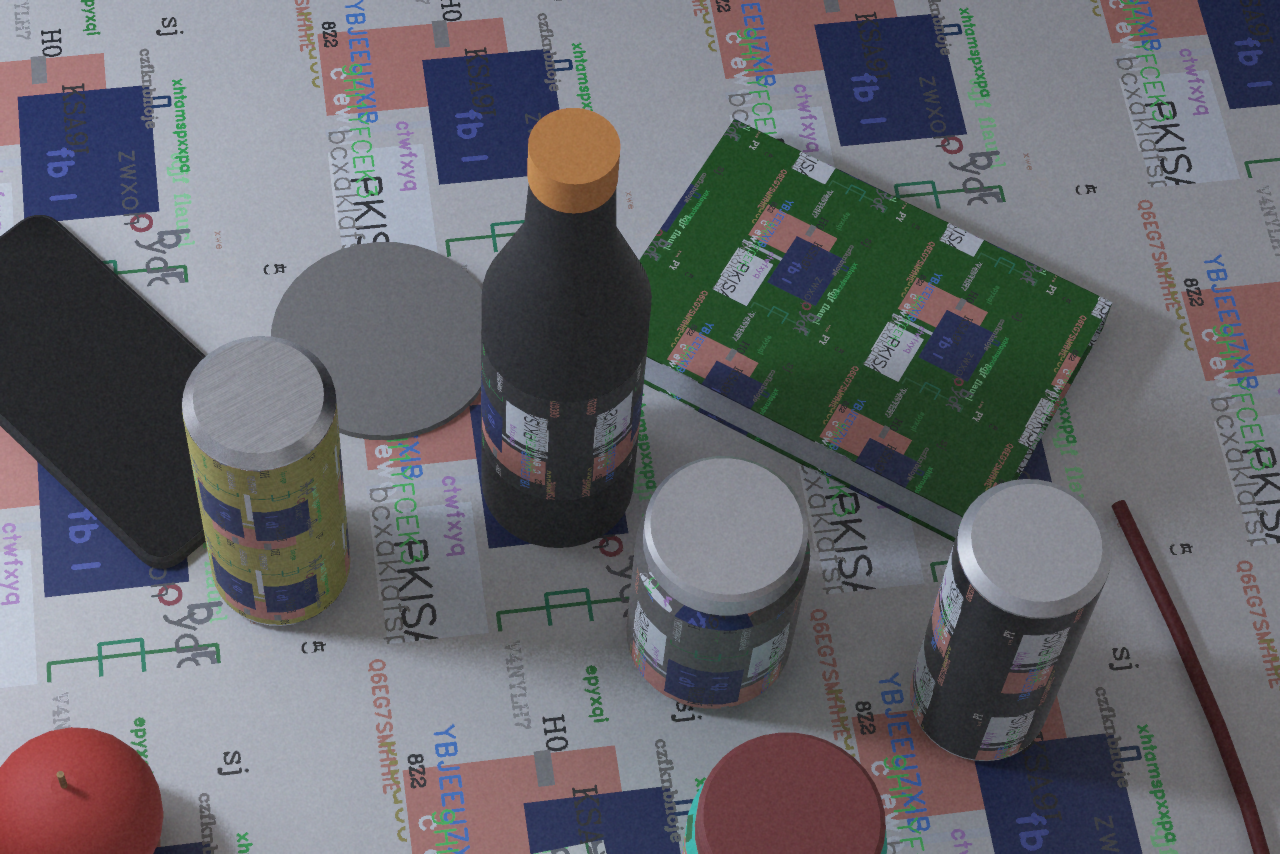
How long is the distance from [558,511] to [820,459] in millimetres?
112

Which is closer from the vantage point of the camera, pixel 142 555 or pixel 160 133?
pixel 142 555

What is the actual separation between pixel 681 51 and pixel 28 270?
29.3 cm

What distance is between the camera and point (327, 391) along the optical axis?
3.280 ft

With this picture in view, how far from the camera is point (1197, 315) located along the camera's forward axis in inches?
46.82

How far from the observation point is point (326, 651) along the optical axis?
1097 mm

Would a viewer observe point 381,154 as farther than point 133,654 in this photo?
Yes

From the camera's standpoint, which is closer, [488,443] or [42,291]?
[488,443]

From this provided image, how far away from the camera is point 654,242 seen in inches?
45.94

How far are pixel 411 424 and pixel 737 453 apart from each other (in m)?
0.130

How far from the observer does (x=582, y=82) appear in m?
1.231

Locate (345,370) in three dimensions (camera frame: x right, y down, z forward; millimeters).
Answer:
(-118, -23, 1152)

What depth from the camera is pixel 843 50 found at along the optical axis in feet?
4.088

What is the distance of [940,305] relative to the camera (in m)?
1.159

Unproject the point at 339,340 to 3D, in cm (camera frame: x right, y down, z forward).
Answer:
(-12.1, -3.5, 115.9)

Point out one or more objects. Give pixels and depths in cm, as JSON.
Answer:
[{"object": "bottle", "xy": [564, 345], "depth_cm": 99.5}, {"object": "can", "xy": [269, 478], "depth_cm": 99.3}]

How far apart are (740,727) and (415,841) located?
0.426ft

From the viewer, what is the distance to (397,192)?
1199mm
